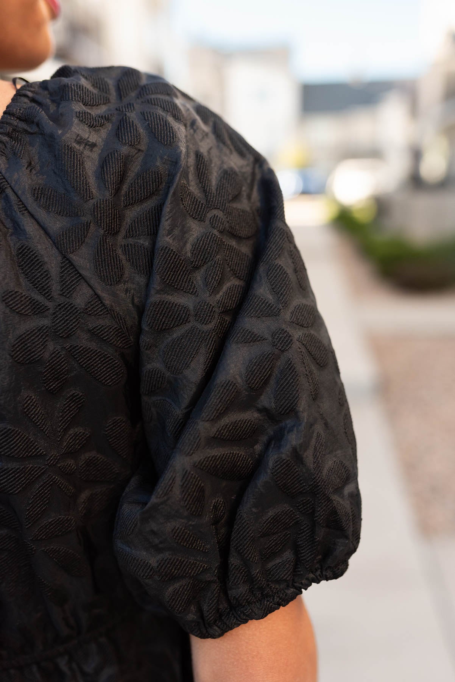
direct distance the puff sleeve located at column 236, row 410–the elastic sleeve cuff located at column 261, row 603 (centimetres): 13.3
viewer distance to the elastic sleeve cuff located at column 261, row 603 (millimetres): 629
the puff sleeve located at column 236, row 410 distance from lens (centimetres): 61.5
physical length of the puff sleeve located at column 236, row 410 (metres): 0.325
